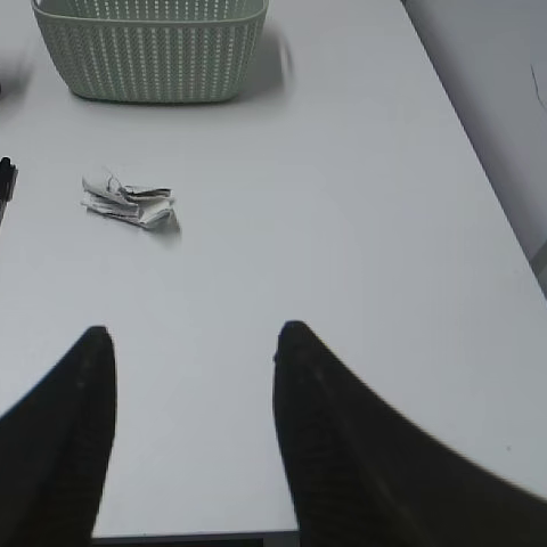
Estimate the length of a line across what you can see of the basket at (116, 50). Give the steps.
True span ≈ 17.2 cm
Opposite edges: (49, 51), (253, 51)
Span in pixels = 253 − 49 = 204 px
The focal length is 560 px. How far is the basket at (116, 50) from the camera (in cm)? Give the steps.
Depth = focal length × true span / span in pixels = 560 × 17.2 / 204 = 47.2 cm
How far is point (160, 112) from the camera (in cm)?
50.0
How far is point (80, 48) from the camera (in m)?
0.461
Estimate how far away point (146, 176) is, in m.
0.452
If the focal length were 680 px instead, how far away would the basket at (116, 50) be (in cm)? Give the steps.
Depth = focal length × true span / span in pixels = 680 × 17.2 / 204 = 57.3 cm
